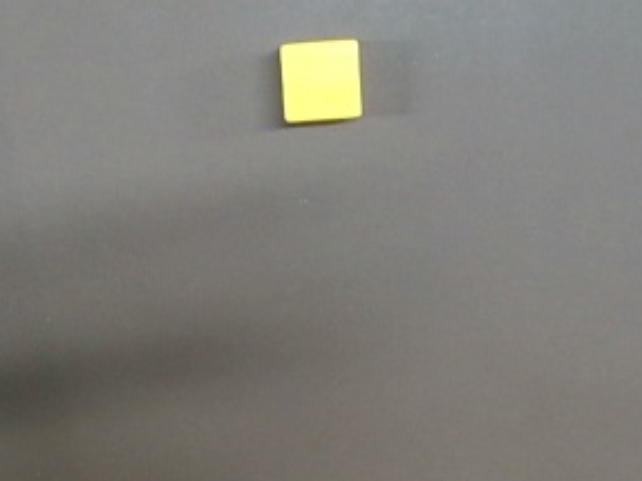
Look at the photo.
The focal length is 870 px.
- distance from camera to the block seen at (321, 81)? Don't use digits.
- fifty-seven centimetres
- Please estimate how far the spot at pixel (347, 269) lies from the block seen at (321, 81). Don't use digits.
- fourteen centimetres
- The spot at pixel (497, 385) and the spot at pixel (119, 388): distance? Don't use digits.
- twenty-nine centimetres
